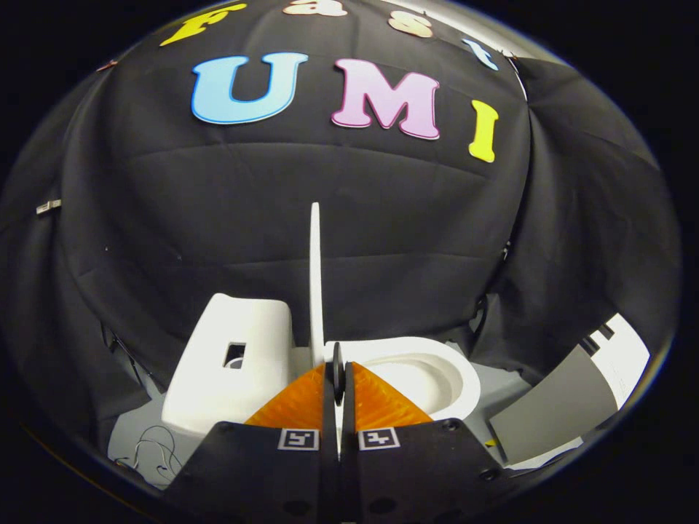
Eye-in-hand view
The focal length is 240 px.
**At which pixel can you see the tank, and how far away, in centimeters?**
column 231, row 364, 31.9 cm

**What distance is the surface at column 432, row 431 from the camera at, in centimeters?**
6.0 cm

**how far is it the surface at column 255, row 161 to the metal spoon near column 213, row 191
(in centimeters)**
not visible

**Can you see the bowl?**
yes

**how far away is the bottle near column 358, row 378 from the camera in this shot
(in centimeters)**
not in view

